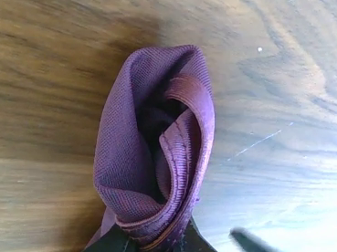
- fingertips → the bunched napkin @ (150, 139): 4.0 centimeters
